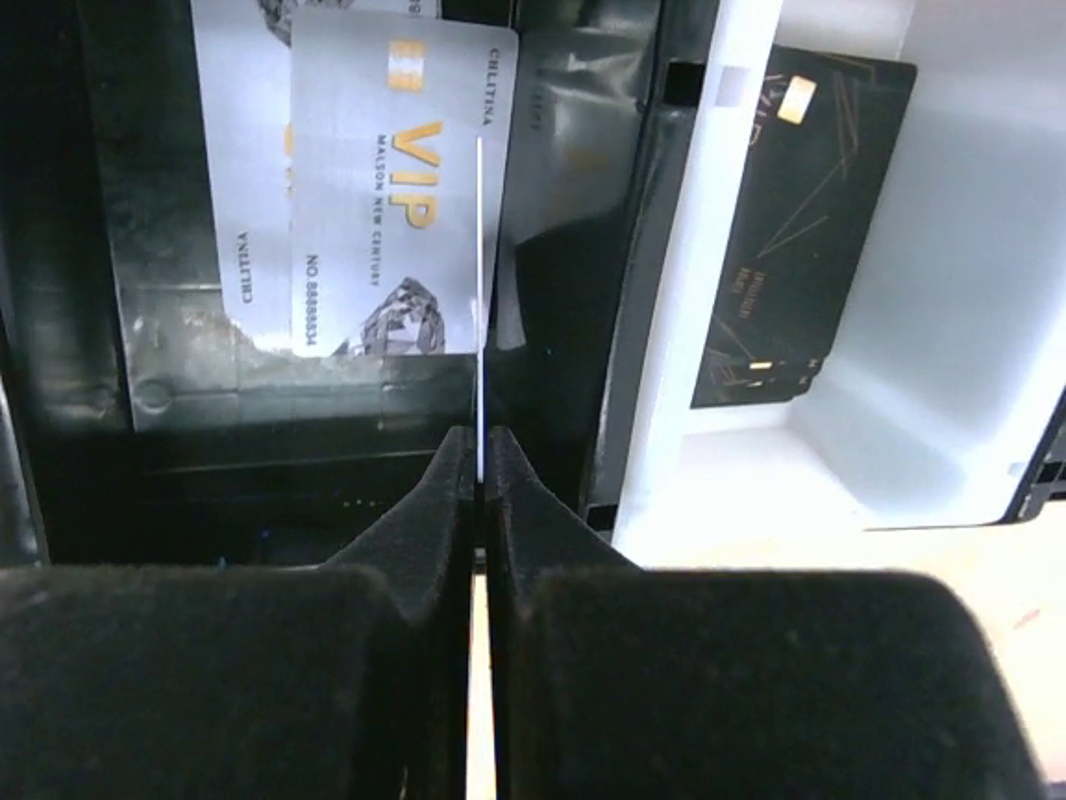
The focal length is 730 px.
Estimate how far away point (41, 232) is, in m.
0.13
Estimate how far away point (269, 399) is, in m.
0.21
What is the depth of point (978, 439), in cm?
19.5
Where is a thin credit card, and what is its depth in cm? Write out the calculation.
Location: (396, 95)
Edge pixels: (403, 353), (405, 18)
Size in pixels = sqrt((405 - 403)^2 + (353 - 18)^2) = 335 px
Real size ≈ 8.3 cm
Distance = focal length * real size / size in pixels = 730 * 8.3 / 335 = 18.1 cm
